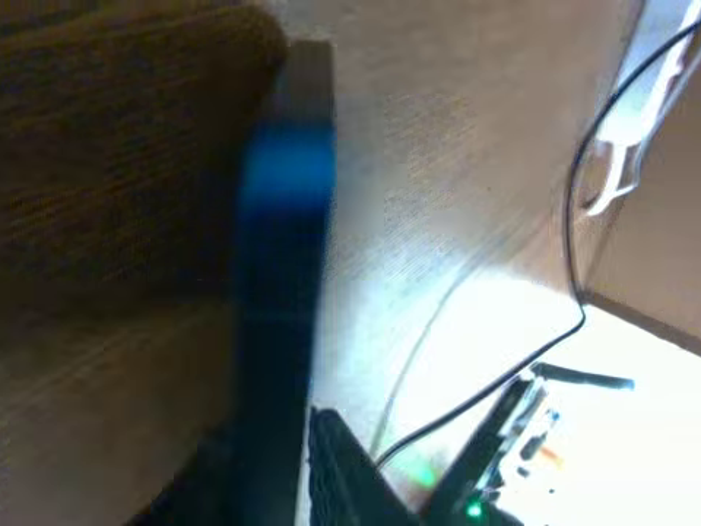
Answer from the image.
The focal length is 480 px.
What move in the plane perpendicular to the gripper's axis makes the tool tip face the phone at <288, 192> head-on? Right by 0 in; up by 2 in
